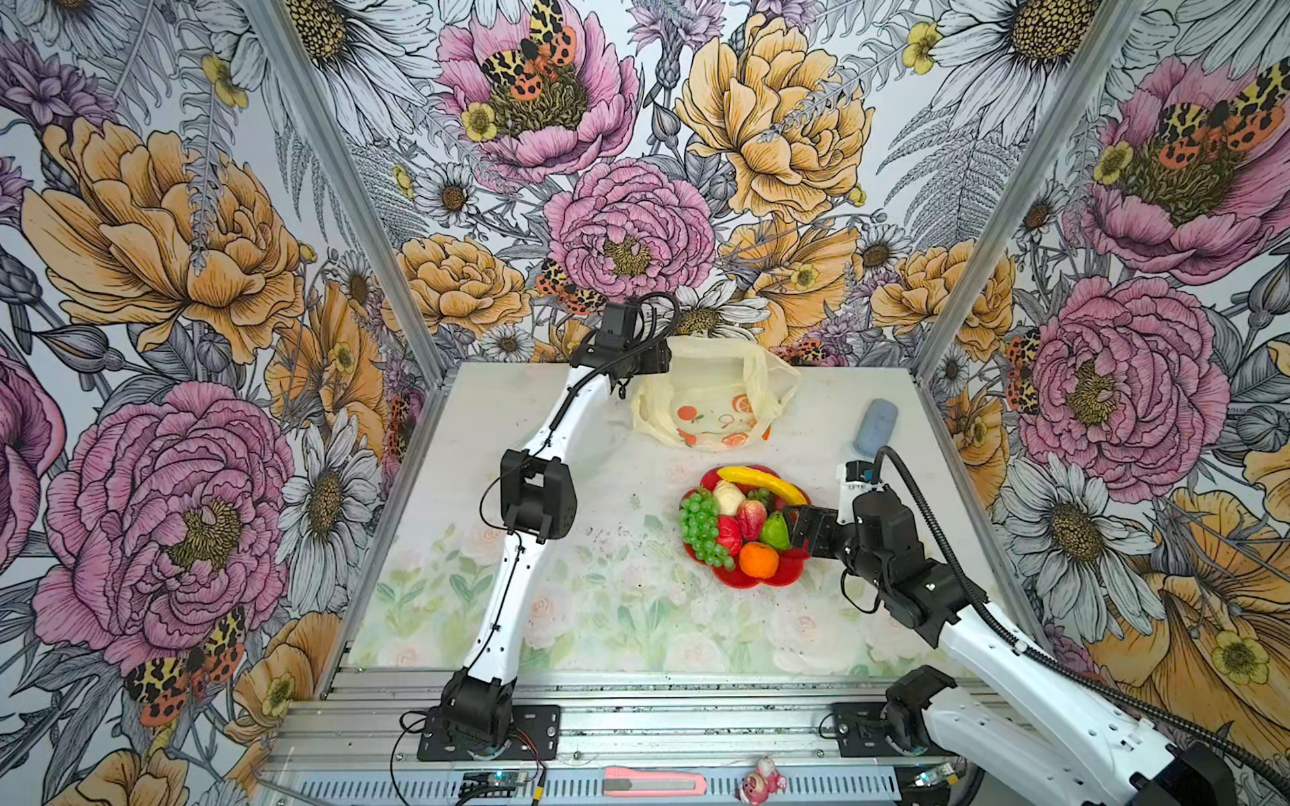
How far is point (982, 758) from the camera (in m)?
0.573
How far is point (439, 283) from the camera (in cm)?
108.7
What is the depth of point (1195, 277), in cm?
64.3
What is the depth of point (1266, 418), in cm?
56.9
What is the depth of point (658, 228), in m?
1.002
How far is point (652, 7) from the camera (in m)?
0.746
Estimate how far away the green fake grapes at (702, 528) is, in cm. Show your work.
Physical size ≈ 13.4 cm
Edge pixels: (691, 490), (712, 565)
Apparent size = sqrt((712 - 691)^2 + (565 - 490)^2) = 78 px
Focal length ≈ 510 px
Distance from the camera = focal length * physical size / apparent size = 510 * 13.4 / 78 = 87.6 cm
